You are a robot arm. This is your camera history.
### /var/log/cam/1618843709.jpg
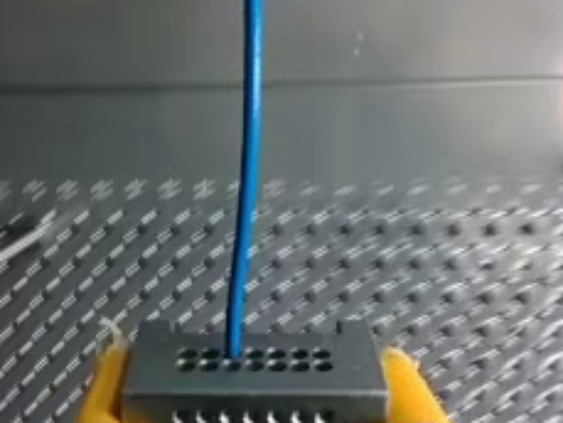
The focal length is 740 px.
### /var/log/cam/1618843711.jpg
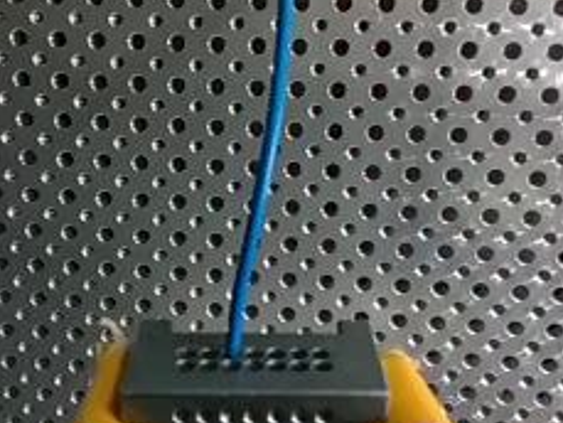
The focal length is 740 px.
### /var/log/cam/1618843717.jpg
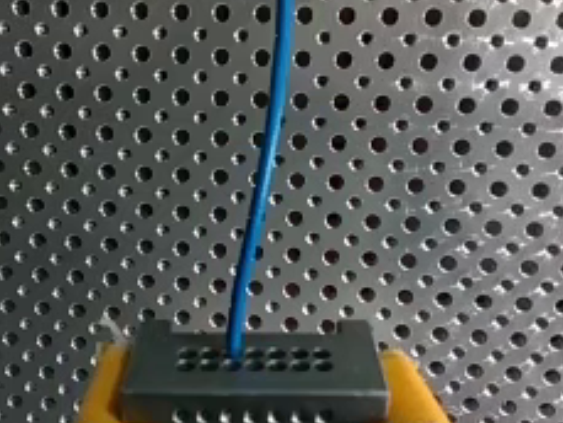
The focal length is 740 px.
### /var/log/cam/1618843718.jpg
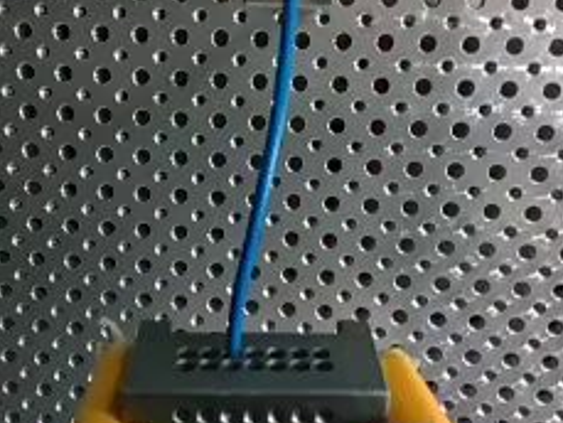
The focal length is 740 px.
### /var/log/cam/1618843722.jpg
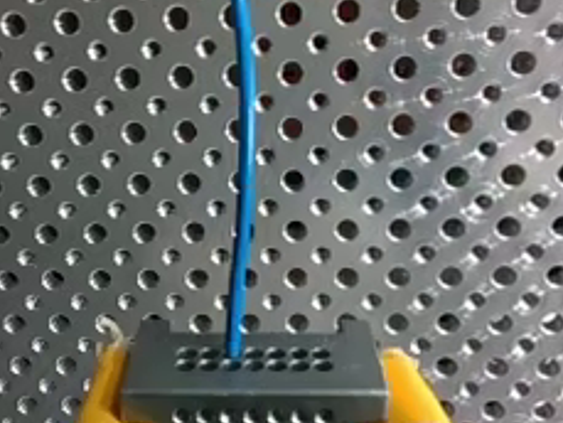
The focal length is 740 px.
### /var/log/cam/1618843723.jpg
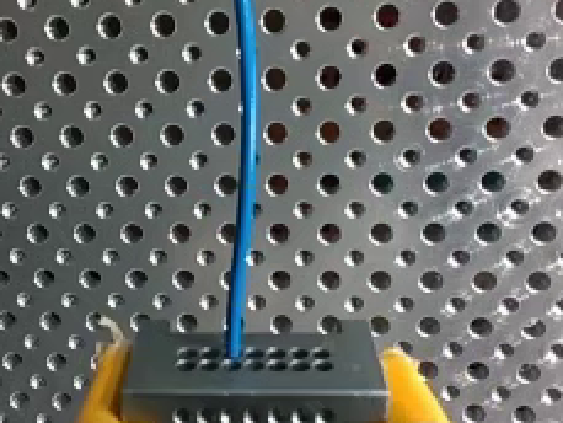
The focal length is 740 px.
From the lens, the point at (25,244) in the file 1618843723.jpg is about 30.4 centimetres away.
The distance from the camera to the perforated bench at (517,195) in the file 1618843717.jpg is 37.8 centimetres.
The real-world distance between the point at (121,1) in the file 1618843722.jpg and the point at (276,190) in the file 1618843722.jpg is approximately 8.8 centimetres.
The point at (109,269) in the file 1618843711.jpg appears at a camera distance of 40.6 centimetres.
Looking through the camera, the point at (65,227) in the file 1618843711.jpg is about 39.7 centimetres away.
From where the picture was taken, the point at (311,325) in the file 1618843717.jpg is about 40.2 centimetres away.
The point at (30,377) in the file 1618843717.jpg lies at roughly 42.0 centimetres from the camera.
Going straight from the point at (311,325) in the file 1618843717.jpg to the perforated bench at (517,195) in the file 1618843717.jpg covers 12.5 centimetres.
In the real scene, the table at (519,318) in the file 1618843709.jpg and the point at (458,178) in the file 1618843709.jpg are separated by 9.0 centimetres, point to point.
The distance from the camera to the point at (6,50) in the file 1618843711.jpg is 37.5 centimetres.
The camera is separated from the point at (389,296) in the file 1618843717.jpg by 39.5 centimetres.
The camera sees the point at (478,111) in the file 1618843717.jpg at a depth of 36.9 centimetres.
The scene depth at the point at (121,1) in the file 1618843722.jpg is 26.7 centimetres.
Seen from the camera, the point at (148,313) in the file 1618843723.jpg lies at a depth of 31.0 centimetres.
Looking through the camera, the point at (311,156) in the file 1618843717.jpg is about 37.9 centimetres away.
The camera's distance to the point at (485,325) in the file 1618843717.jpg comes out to 39.6 centimetres.
